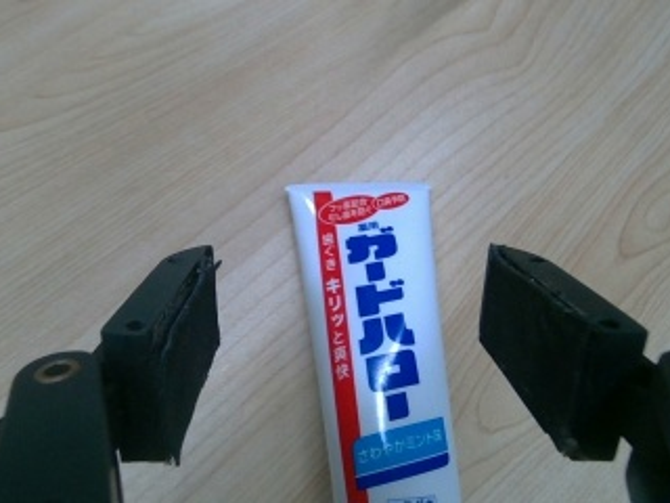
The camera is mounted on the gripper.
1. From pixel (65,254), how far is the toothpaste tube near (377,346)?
~13.1 cm
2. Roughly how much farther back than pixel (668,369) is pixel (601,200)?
~14.7 cm
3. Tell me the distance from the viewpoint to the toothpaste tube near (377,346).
~15.5 cm
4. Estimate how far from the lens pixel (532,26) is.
~23.7 cm
